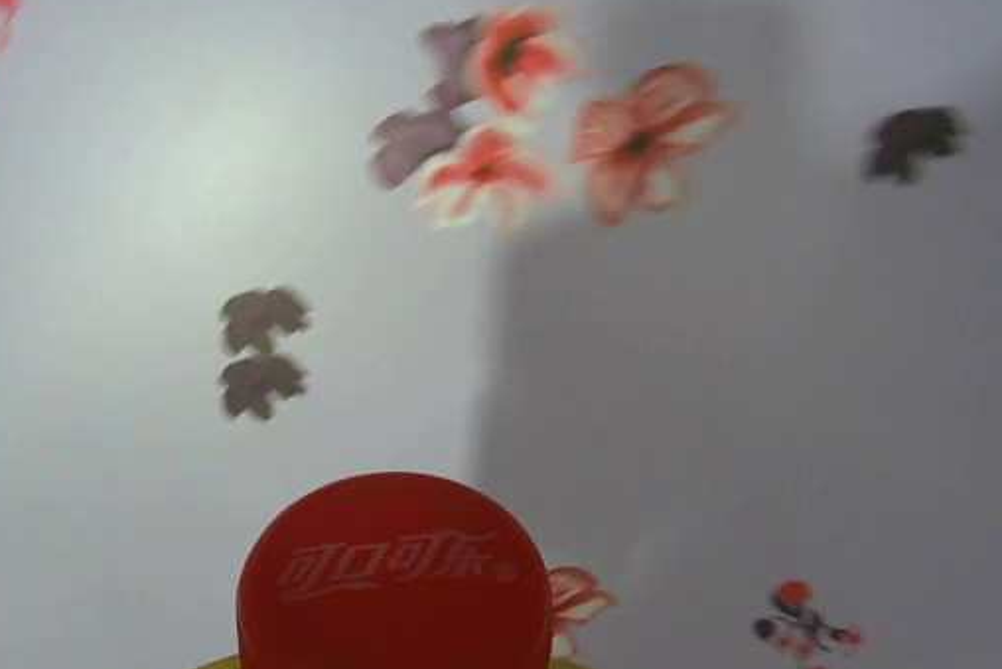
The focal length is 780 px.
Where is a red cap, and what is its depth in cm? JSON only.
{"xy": [393, 594], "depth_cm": 6.9}
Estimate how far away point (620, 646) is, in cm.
42.0
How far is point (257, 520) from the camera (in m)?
0.39
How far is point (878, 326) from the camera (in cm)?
36.0
